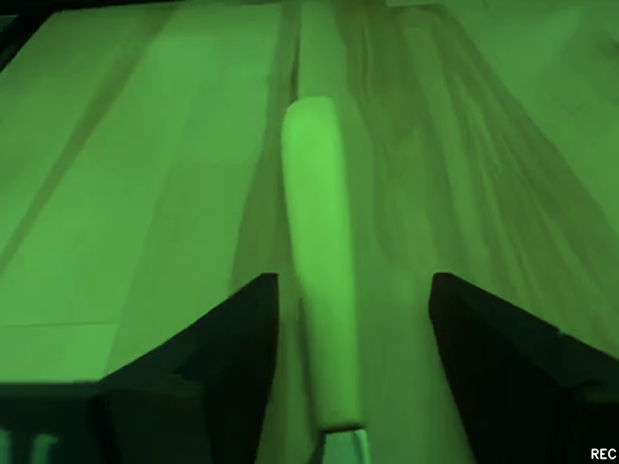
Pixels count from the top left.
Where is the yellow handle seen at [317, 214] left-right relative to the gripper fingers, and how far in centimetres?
left: 1.0
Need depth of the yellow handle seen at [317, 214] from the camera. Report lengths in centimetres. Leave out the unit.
10.9
